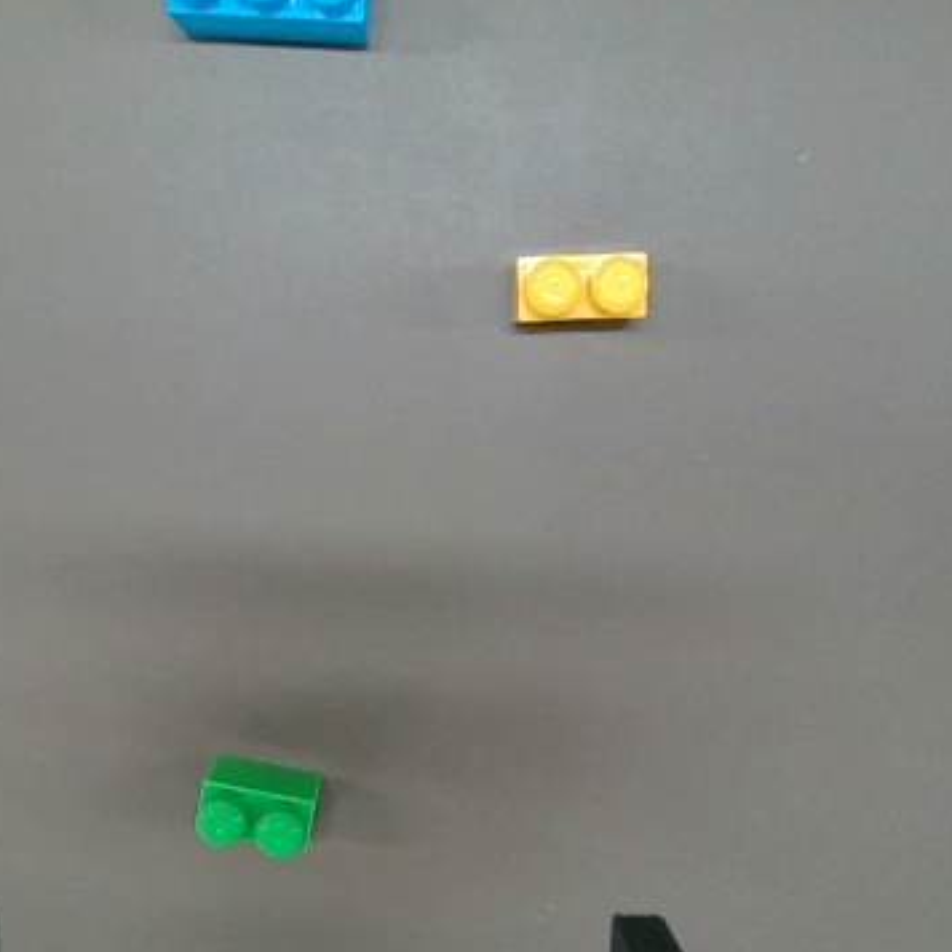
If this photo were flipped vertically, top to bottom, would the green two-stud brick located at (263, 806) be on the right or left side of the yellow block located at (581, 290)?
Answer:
Left.
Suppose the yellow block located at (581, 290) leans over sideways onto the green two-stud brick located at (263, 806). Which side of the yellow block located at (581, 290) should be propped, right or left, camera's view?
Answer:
Left.
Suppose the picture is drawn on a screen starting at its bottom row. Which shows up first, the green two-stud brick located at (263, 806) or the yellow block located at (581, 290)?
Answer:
The green two-stud brick.
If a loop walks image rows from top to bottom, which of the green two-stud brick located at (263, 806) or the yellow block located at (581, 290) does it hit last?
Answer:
The green two-stud brick.
